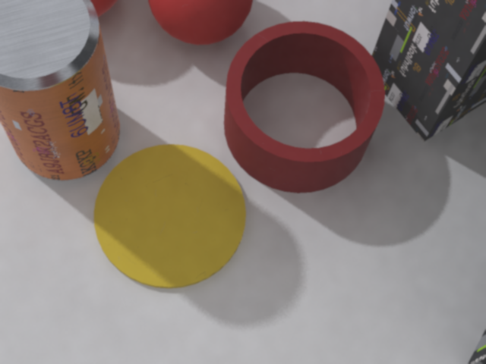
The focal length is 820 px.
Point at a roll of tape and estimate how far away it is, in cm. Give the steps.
Pixel: (321, 62)
Edges: (263, 184), (334, 27)
Apparent size = sqrt((334 - 263)**2 + (184 - 27)**2) = 172 px
Physical size ~ 10.4 cm
Depth = focal length * physical size / apparent size = 820 * 10.4 / 172 = 49.6 cm
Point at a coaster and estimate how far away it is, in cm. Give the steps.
Pixel: (169, 216)
Edges: (93, 216), (245, 216)
Apparent size = 245 - 93 = 152 px
Physical size ~ 9.0 cm
Depth = focal length * physical size / apparent size = 820 * 9.0 / 152 = 48.6 cm
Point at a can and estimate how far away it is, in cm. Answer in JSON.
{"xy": [56, 87], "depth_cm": 39.4}
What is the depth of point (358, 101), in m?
0.51
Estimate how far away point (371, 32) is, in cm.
55.0
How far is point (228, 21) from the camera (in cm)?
50.2
